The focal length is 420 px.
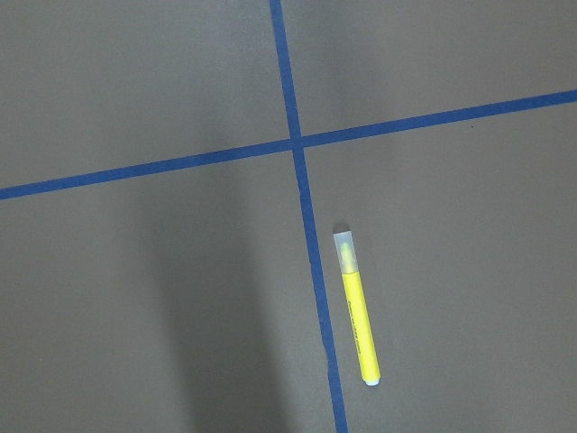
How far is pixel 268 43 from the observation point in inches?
14.58

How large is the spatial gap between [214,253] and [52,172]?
0.17 m

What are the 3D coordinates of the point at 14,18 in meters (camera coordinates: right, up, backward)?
(-0.254, 0.182, -0.383)

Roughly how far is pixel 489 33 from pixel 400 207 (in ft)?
0.56

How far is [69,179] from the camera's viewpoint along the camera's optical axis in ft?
1.25

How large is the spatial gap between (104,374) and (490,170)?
0.39 m

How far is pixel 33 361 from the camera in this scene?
15.18 inches

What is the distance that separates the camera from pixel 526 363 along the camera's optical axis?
14.21 inches

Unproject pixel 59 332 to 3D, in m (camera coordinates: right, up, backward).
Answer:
(-0.212, -0.109, -0.384)

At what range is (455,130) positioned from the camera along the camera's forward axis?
14.26 inches

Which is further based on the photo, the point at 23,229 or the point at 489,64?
the point at 23,229

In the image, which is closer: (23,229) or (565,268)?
(565,268)

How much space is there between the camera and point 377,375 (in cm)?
35.8

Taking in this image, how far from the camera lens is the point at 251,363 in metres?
0.38

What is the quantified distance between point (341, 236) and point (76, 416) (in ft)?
0.97

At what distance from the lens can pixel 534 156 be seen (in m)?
0.36

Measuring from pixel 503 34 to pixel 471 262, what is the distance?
199mm

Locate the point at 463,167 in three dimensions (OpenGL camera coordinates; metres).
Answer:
(0.153, 0.041, -0.362)

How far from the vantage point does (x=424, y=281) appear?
36.5 centimetres

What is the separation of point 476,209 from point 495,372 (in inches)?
5.62
